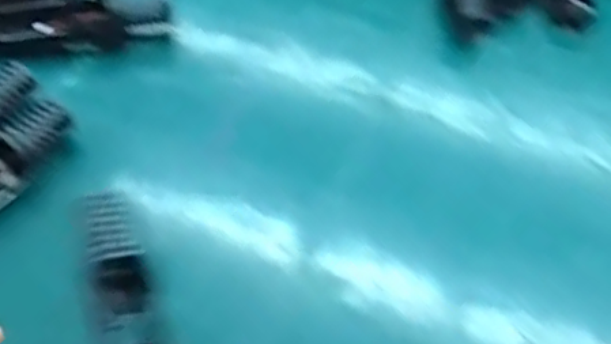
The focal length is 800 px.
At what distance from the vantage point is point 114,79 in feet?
1.608

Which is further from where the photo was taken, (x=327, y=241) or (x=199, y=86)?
(x=199, y=86)

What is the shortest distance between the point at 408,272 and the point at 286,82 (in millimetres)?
140

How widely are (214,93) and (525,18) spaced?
0.210 m

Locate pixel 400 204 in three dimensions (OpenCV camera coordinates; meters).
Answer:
(0.052, 0.018, 0.448)

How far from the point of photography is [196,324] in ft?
1.175

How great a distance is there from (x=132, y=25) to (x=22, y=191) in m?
0.129

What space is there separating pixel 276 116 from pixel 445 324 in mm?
153

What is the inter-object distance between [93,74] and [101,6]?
0.044 m

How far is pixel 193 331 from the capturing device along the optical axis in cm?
35.7

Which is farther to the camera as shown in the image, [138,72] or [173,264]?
[138,72]

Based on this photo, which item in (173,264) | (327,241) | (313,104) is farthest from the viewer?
(313,104)

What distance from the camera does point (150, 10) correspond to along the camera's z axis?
500 millimetres

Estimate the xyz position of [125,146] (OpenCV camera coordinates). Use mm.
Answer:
(-106, -15, 467)

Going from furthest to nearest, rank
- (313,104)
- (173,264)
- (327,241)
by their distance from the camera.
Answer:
(313,104) > (327,241) > (173,264)

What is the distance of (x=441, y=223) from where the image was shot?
44.7 cm

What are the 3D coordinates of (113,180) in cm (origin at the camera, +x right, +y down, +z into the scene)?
(-11.1, 0.5, 45.5)

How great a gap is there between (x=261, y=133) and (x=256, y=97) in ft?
0.086

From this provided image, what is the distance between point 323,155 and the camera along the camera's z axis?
463 mm

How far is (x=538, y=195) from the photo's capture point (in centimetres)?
46.5

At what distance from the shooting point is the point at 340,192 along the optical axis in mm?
453

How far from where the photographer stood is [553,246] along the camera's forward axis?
0.456 m
